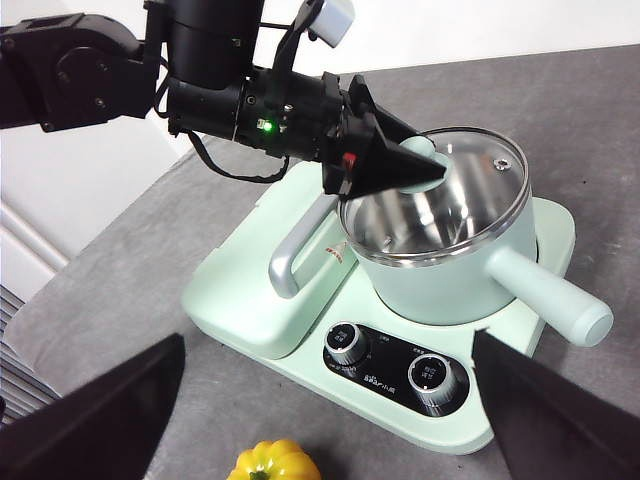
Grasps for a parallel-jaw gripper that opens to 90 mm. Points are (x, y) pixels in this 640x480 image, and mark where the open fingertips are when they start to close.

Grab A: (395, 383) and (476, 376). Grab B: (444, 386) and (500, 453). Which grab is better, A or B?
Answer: A

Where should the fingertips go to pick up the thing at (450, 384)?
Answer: [[387, 384], [486, 378]]

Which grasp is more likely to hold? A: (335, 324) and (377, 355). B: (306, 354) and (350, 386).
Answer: A

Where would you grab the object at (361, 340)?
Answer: [[318, 337], [384, 355]]

